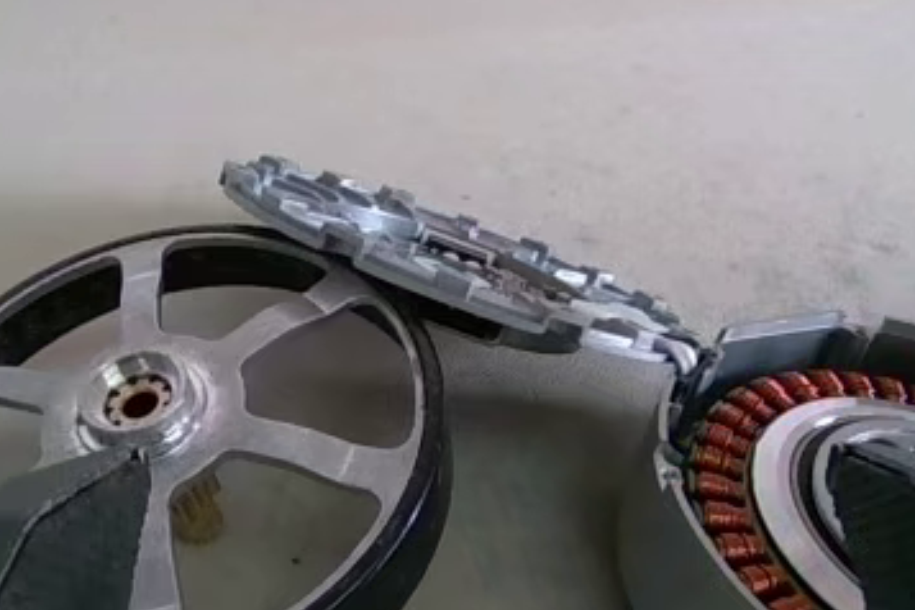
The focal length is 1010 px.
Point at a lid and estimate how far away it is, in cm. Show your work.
Location: (549, 306)
Edge pixels: (235, 161), (689, 369)
Span in the image = √((689 - 235)² + (369 - 161)²) = 499 px
Actual span ≈ 8.4 cm
Distance from the camera = focal length · actual span / span in the image = 1010 · 8.4 / 499 = 17.0 cm
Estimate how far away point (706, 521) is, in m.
0.142
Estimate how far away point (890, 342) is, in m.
0.173
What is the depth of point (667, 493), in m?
0.141
